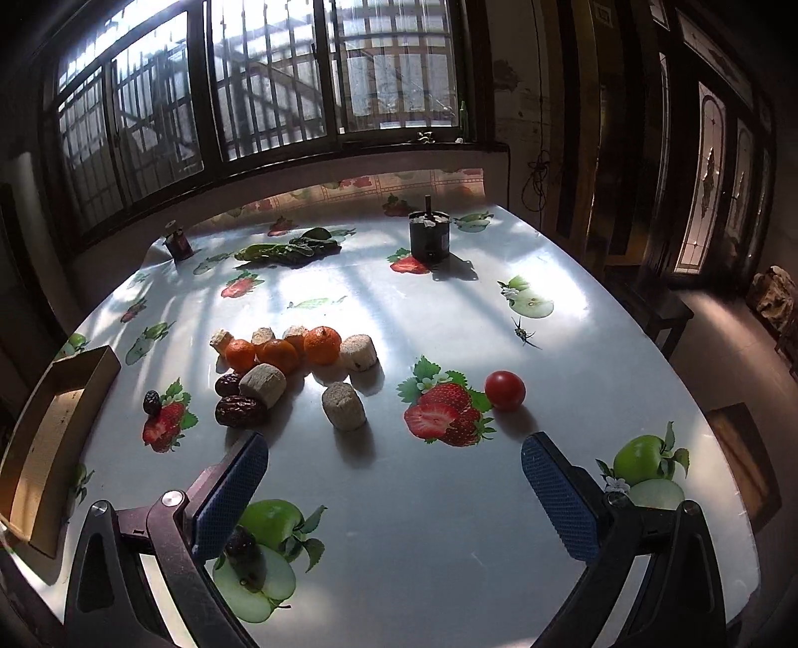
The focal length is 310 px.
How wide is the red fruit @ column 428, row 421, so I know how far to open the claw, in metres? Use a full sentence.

The physical width of the red fruit @ column 428, row 421 comes out to 0.036 metres.

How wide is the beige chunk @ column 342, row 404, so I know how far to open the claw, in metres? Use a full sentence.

The physical width of the beige chunk @ column 342, row 404 comes out to 0.026 metres.

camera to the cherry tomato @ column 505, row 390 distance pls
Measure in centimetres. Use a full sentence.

The distance between the lens and the cherry tomato @ column 505, row 390 is 20.9 centimetres.

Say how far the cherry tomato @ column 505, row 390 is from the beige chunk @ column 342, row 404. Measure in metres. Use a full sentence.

The estimated distance from the beige chunk @ column 342, row 404 to the cherry tomato @ column 505, row 390 is 0.116 metres.

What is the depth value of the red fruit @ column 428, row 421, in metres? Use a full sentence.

The red fruit @ column 428, row 421 appears at a camera distance of 0.220 metres.

